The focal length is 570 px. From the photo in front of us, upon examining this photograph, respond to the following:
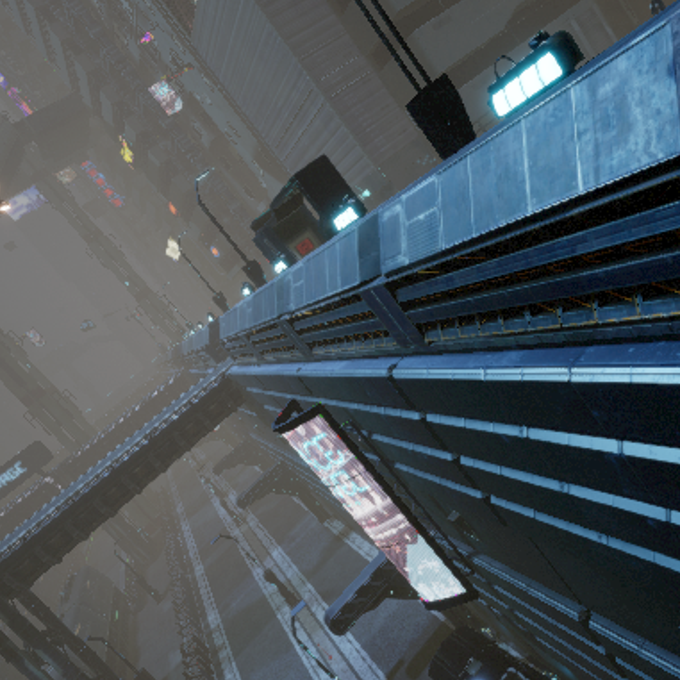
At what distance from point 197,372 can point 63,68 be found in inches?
1314

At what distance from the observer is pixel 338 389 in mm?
12649

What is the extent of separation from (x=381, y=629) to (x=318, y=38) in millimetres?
26300

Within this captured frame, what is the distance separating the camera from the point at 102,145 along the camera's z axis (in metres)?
73.3

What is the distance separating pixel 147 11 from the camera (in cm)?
3902

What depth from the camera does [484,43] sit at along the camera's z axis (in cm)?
2516

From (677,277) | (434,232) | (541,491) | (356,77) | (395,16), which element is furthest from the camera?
(356,77)

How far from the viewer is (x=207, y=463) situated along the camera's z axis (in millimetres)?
75669

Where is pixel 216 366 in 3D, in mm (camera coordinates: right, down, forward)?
(-6282, 1342, 30927)

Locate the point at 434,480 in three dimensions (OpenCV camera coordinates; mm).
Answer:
(1983, 2858, 11619)

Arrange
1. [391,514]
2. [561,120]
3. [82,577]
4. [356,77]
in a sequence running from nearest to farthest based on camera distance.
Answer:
1. [561,120]
2. [391,514]
3. [356,77]
4. [82,577]

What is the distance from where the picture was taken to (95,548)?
274ft

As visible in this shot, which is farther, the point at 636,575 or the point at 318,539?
the point at 318,539

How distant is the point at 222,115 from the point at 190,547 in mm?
35509

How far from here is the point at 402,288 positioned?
8.00 metres

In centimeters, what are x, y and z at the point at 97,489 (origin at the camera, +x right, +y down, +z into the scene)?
(-998, 621, 2537)

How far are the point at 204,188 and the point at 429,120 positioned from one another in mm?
44075

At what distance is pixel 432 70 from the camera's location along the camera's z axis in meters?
24.0

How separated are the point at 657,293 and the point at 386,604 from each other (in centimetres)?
2402

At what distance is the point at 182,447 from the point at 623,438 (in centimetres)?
2371

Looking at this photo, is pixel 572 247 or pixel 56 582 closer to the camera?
pixel 572 247

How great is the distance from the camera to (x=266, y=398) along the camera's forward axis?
2251cm

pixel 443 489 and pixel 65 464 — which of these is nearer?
pixel 443 489
